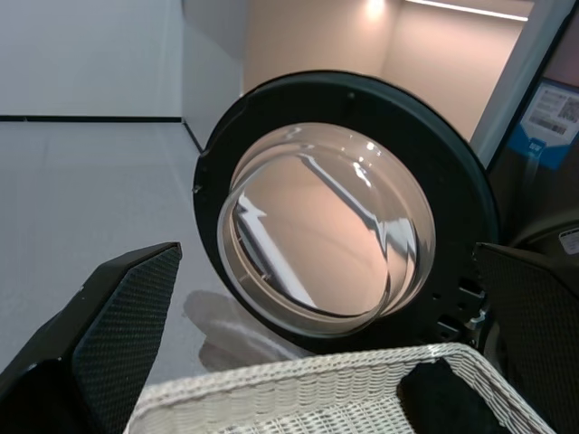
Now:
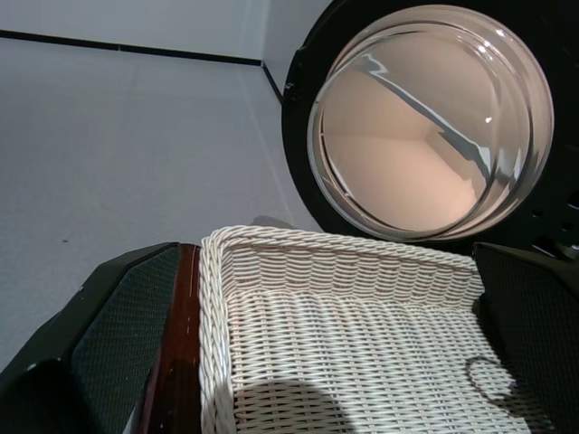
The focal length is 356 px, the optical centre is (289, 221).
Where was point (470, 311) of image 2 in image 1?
[395, 396]
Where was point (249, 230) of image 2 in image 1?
[158, 390]
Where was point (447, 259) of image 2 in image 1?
[362, 361]
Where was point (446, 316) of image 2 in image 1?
[371, 411]
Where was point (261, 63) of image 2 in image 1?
[181, 120]
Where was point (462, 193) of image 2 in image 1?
[369, 286]
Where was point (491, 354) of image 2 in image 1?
out of view
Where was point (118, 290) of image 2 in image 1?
on the gripper
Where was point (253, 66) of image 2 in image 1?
[174, 123]
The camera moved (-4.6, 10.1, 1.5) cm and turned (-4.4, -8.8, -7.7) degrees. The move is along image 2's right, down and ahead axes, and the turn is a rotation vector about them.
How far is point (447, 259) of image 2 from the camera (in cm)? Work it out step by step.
Same point in image 1: (362, 361)
Lens distortion: small
Without the rotation = (362, 361) rotated by (4.4, 8.8, 7.7) degrees = (400, 347)
Parallax in y = 347 − 259 = 88 px
Pixels from centre = 347 − 221 = 126 px
Depth = (focal length × move down − pixels from centre × move ahead) ÷ parallax = (356 × 10.1 − 126 × 1.5) ÷ 88 = (3595.6 − 189) ÷ 88 = 3406.6 ÷ 88 = 38.7 cm
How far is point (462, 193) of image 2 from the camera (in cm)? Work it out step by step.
Same point in image 1: (369, 286)
Lens distortion: small
Without the rotation = (369, 286) rotated by (4.4, 8.8, 7.7) degrees = (419, 275)
Parallax in y = 275 − 193 = 82 px
Pixels from centre = 275 − 221 = 54 px
Depth = (focal length × move down − pixels from centre × move ahead) ÷ parallax = (356 × 10.1 − 54 × 1.5) ÷ 82 = (3595.6 − 81) ÷ 82 = 3514.6 ÷ 82 = 42.9 cm
